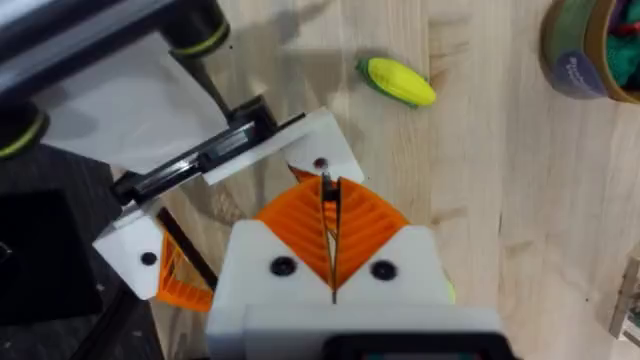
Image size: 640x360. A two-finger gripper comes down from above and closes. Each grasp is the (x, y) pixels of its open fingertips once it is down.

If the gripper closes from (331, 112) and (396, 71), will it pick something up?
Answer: No

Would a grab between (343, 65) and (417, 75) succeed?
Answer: No

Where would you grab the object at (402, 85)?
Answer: [[384, 105], [405, 56]]

